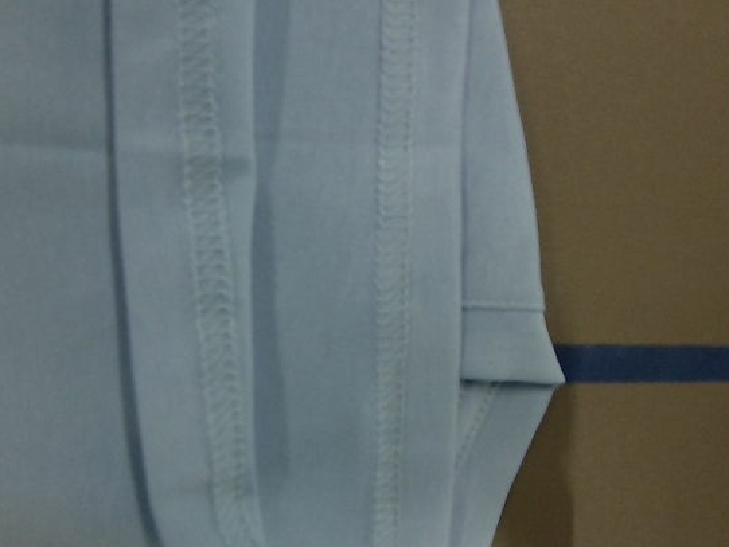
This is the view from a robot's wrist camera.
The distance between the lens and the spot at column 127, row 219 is 13.0 cm.
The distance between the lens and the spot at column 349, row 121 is 13.9 cm.
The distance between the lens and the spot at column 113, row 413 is 13.3 cm.
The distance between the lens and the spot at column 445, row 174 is 14.3 cm.
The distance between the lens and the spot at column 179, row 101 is 13.0 cm.
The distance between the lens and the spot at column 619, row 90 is 15.3 cm.
